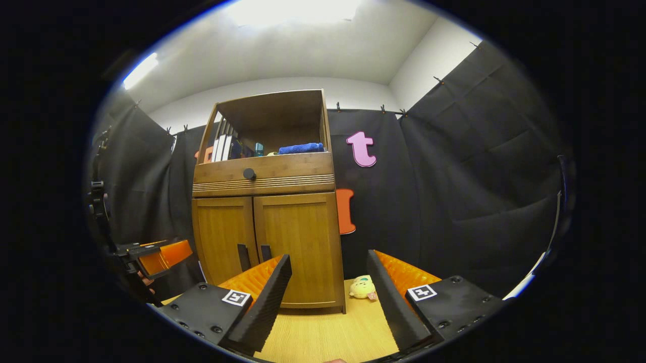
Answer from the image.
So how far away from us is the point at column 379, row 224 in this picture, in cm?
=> That's 95.9 centimetres.
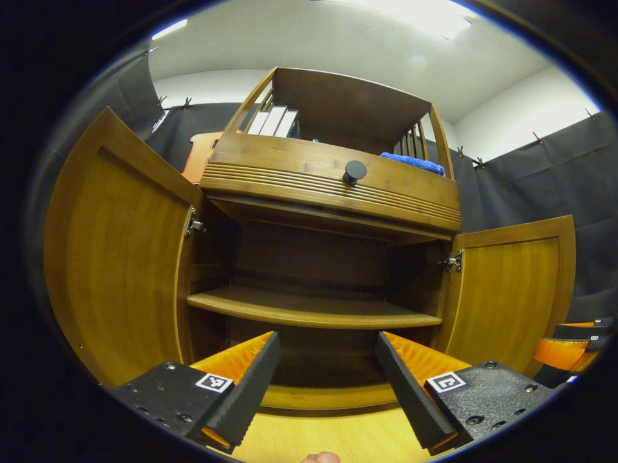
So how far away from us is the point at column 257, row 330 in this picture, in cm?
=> That's 67.2 centimetres.
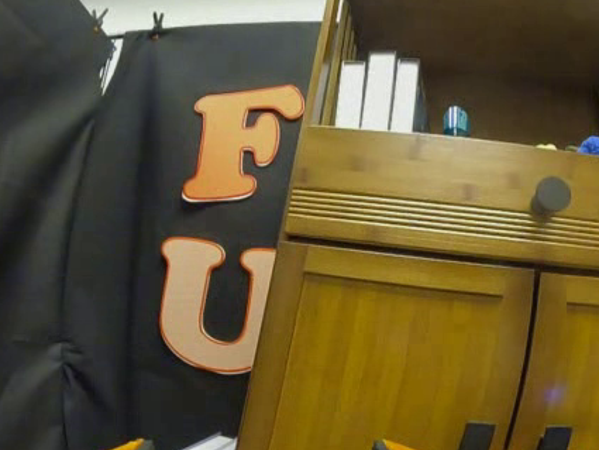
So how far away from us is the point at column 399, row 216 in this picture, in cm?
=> That's 47.5 centimetres.
